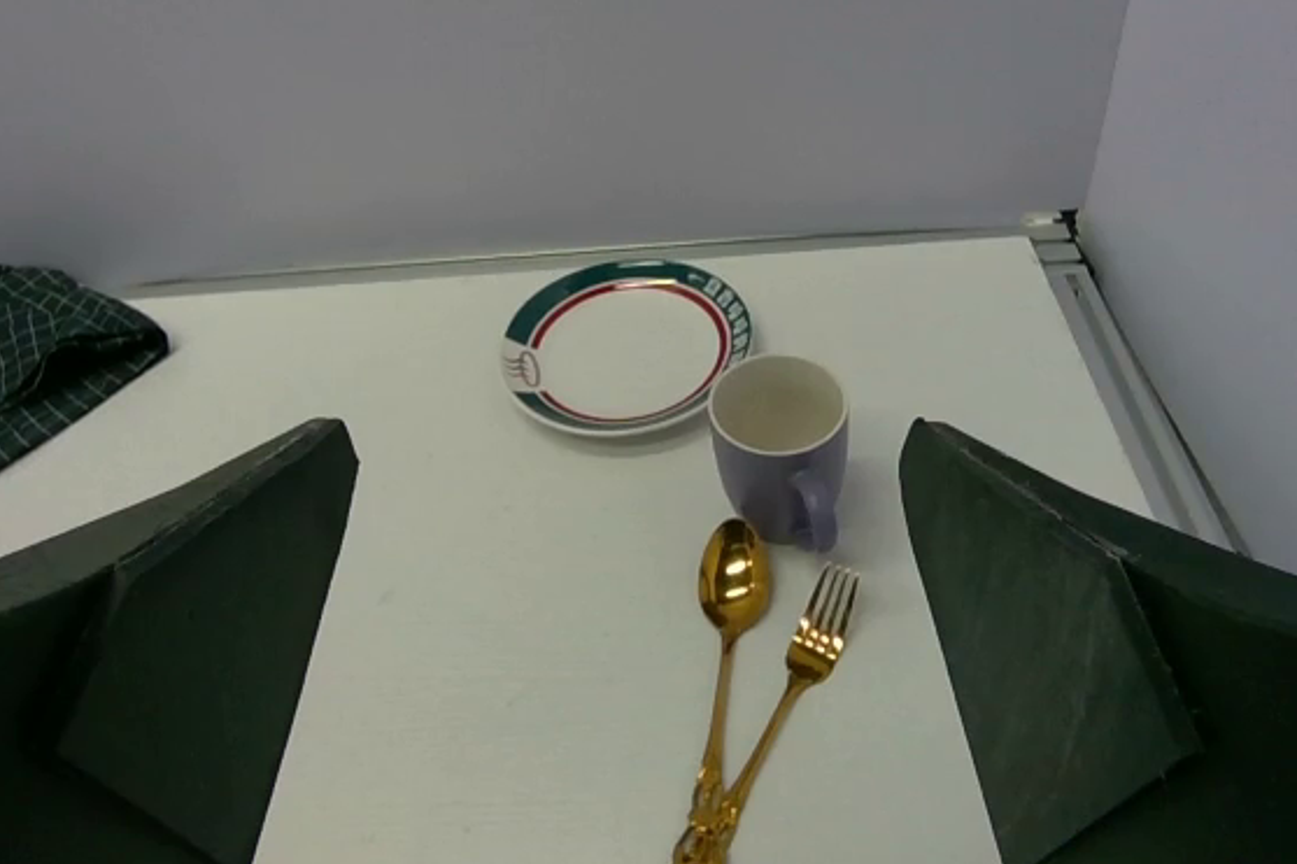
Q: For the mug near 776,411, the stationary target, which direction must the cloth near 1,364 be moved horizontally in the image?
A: right
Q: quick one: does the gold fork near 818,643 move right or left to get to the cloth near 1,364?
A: left
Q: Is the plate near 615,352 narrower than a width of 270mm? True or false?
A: True.
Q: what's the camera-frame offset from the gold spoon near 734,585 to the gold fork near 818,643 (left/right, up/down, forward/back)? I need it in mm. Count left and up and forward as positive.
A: -45, -27, -21
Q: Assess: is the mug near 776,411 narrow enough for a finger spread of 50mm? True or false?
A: False.
